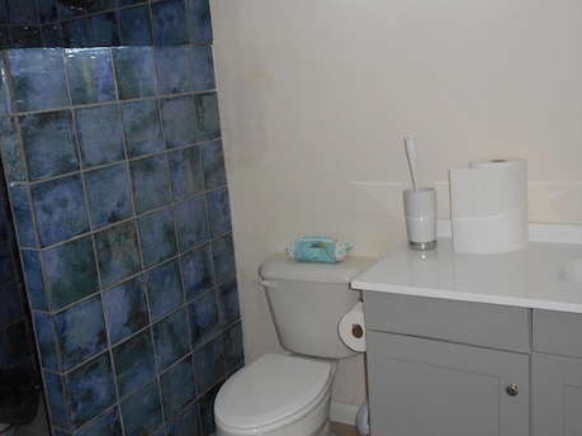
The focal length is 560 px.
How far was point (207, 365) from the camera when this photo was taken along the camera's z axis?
233 cm

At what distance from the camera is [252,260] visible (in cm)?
241

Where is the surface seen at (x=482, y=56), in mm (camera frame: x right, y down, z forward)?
(617, -523, 1822)

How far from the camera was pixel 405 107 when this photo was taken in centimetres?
198

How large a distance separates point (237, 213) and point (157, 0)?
37.4 inches

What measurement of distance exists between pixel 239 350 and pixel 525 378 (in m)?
1.32

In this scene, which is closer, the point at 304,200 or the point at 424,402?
the point at 424,402

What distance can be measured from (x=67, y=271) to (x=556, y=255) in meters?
1.48

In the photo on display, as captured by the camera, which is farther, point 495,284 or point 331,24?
point 331,24

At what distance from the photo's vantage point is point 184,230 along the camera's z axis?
2158 mm

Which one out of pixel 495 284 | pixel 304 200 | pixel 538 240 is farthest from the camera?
pixel 304 200

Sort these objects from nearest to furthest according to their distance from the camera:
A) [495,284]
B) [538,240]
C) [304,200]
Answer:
[495,284]
[538,240]
[304,200]

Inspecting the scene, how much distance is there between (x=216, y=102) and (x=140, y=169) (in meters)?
0.52

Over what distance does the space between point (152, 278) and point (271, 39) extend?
3.29ft

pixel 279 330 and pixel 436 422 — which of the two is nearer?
pixel 436 422

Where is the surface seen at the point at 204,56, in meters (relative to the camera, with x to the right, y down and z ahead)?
(-0.35, -0.65, 2.23)

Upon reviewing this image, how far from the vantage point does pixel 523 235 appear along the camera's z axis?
182 centimetres

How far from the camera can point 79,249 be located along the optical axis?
1.72 meters

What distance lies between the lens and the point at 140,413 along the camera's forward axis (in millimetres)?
2000

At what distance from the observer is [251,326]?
2.49 m

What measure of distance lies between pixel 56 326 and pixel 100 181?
0.46 meters

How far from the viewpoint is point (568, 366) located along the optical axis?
1.46 meters

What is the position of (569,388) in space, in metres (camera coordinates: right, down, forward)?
(0.70, 0.43, 1.47)
